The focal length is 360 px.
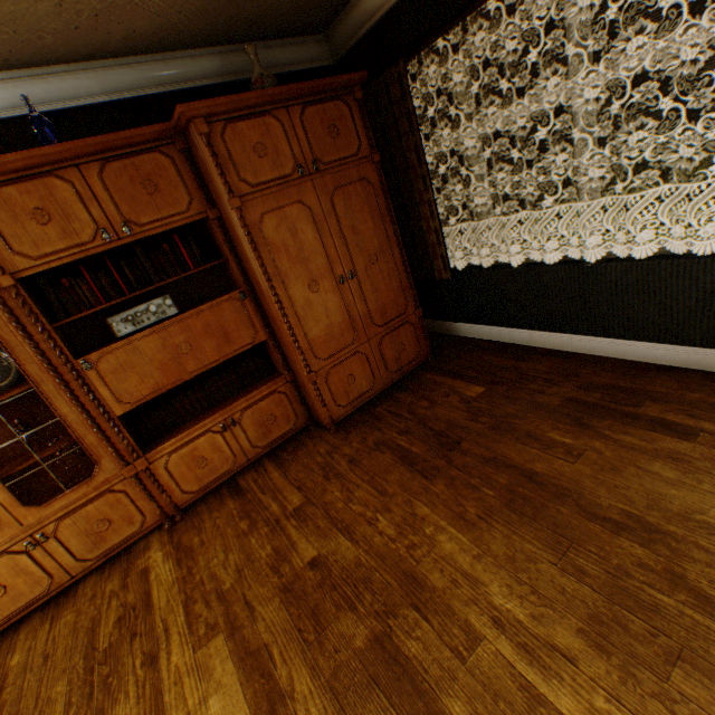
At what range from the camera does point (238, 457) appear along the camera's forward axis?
10.0 ft

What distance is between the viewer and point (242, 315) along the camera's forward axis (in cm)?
288

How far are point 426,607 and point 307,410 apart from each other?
1.95 meters

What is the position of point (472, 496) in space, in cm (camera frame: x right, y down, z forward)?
(68, 83, 213)

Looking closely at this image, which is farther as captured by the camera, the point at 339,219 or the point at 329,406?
the point at 329,406

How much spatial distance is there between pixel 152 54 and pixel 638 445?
4.30 meters

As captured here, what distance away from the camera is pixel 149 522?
8.99ft

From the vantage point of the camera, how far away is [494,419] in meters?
2.67

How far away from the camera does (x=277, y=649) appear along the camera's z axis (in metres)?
1.73

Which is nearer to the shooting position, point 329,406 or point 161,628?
point 161,628

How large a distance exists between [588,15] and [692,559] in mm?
2967

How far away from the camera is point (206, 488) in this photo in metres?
2.94

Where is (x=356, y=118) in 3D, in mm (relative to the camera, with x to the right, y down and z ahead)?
(-4, -1916, 2871)

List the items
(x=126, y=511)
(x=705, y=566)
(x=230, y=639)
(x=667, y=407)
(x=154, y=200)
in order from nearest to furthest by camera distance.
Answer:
(x=705, y=566)
(x=230, y=639)
(x=667, y=407)
(x=154, y=200)
(x=126, y=511)

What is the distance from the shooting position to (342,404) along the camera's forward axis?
3.24 m

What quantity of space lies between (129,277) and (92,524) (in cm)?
177

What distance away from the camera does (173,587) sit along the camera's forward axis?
227 centimetres

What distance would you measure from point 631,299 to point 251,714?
3265 millimetres

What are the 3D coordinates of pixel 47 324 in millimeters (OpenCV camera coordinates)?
(-1931, -205, 2227)

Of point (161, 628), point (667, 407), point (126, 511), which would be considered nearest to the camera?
point (161, 628)

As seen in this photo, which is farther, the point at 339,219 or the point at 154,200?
the point at 339,219

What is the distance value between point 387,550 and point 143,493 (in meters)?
1.90

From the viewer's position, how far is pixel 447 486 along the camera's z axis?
89.0 inches
